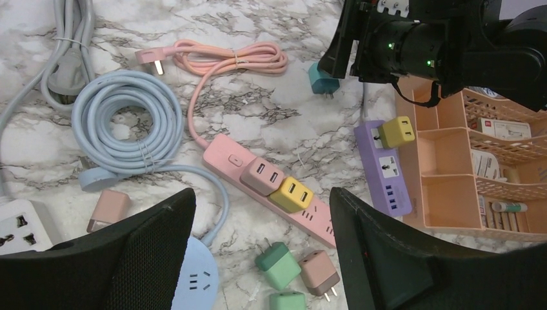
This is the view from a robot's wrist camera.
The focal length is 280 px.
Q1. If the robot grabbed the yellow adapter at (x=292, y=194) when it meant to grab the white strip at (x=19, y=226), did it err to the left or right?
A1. right

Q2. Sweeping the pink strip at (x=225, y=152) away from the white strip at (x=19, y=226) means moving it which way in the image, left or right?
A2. right

